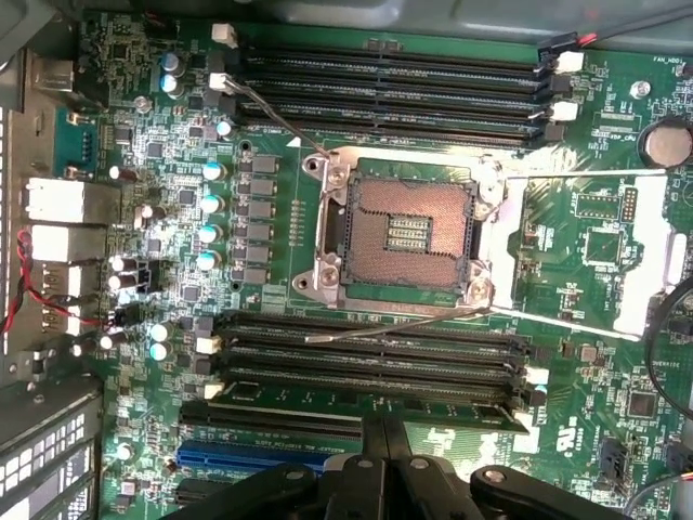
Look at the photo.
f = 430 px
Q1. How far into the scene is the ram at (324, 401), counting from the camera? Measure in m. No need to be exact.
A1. Approx. 0.19 m.

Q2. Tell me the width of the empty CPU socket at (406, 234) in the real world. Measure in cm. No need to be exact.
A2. Approx. 6 cm.

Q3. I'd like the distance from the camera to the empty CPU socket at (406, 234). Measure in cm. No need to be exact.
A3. Approx. 20 cm.

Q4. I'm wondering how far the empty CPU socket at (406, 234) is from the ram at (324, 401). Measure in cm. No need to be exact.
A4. Approx. 9 cm.

